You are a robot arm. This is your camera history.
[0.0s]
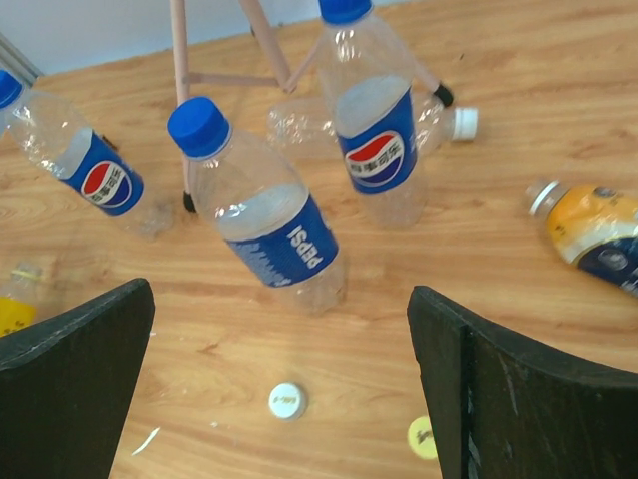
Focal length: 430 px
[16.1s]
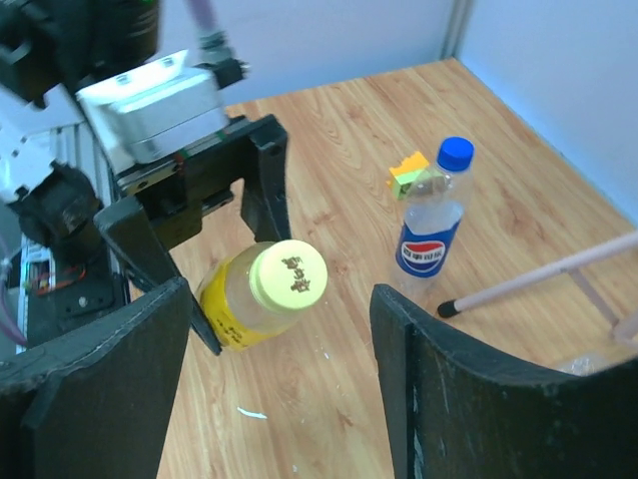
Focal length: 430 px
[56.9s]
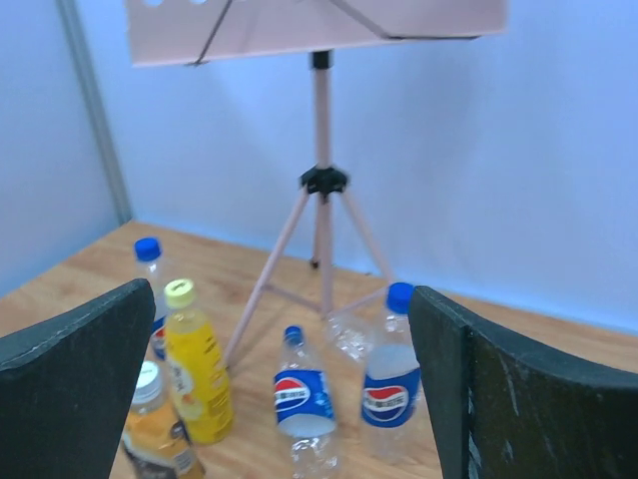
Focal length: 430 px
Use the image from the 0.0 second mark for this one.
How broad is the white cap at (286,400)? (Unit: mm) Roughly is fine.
Probably around 34 mm.

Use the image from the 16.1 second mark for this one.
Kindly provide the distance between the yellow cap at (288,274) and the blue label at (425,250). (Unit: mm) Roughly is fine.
Straight line: 312 mm.

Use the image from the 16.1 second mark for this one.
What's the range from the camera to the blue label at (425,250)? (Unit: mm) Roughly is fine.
Close to 455 mm.

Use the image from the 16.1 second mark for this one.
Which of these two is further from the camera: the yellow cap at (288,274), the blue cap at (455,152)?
The blue cap is the more distant one.

